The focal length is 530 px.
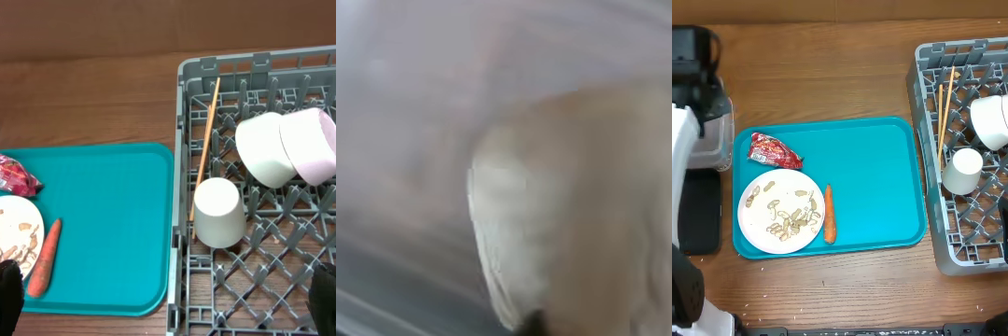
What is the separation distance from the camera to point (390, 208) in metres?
0.32

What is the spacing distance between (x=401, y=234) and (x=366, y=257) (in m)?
0.03

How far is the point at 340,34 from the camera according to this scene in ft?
1.10

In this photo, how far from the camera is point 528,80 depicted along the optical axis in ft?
0.97

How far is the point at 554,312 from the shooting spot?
0.09 m

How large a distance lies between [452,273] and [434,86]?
0.343ft

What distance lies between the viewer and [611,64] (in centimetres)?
28.0

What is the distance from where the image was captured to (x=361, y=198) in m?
0.33

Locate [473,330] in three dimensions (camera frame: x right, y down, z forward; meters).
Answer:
(-0.015, 0.087, 0.298)

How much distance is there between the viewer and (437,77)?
1.028ft

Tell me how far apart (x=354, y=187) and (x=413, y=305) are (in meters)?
0.07

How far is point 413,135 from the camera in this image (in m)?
0.32

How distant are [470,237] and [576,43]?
4.79 inches

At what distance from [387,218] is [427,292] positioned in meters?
0.05

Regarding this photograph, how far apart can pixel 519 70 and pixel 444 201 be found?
3.31 inches

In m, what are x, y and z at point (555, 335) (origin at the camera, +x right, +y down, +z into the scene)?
(0.009, 0.027, 0.088)

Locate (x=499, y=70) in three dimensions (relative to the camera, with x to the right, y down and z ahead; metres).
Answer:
(-0.002, -0.054, 0.301)

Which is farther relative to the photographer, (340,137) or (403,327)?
(340,137)

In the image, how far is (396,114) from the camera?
321 millimetres
